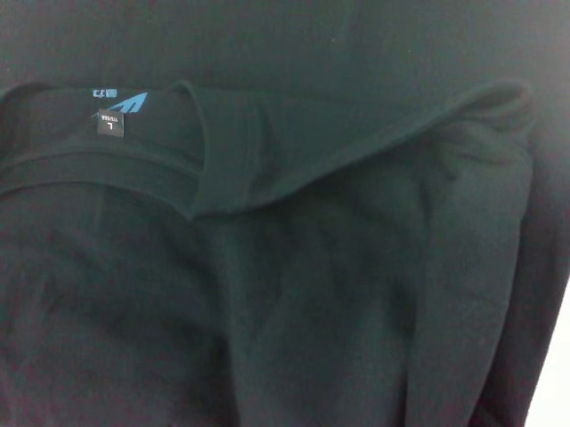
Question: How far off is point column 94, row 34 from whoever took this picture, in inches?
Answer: 14.0

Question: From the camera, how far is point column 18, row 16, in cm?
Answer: 38.2

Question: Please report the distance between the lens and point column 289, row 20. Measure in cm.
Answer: 31.4

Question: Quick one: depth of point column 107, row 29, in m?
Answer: 0.354

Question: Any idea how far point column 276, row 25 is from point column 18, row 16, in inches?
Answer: 7.7

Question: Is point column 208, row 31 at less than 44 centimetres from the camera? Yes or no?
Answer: Yes

